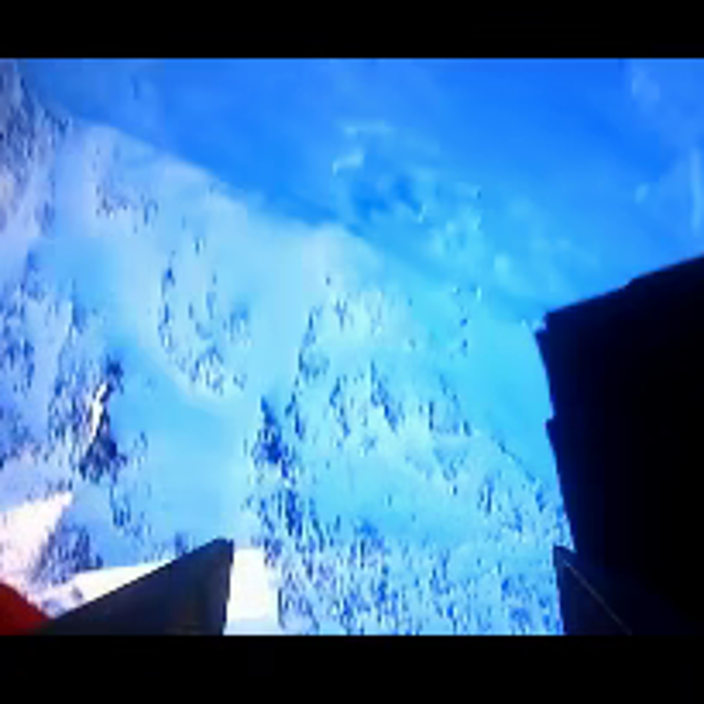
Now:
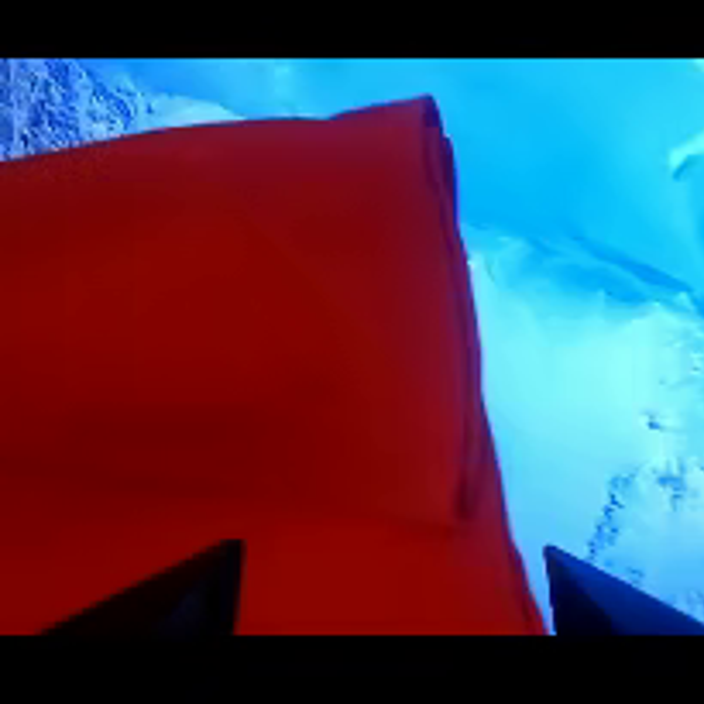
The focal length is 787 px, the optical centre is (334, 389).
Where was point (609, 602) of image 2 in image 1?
on the gripper
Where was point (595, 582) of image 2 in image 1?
on the gripper
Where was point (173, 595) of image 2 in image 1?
on the gripper
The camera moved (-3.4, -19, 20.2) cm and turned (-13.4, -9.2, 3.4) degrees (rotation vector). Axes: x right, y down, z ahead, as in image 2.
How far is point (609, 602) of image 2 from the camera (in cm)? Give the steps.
In image 1: it moves with the camera, so can't triangulate
Depth: about 12.9 cm
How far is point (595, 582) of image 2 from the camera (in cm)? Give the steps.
In image 1: it moves with the camera, so can't triangulate
Depth: about 14.0 cm
